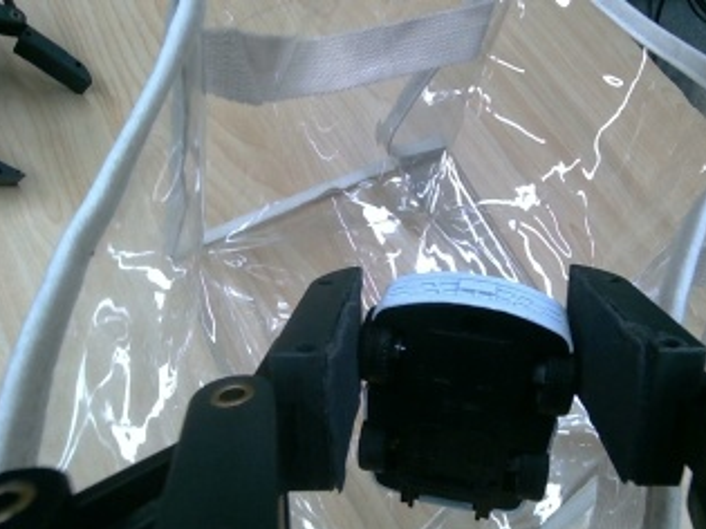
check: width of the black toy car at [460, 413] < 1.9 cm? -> no
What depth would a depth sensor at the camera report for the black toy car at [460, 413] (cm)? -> roughly 9.4 cm
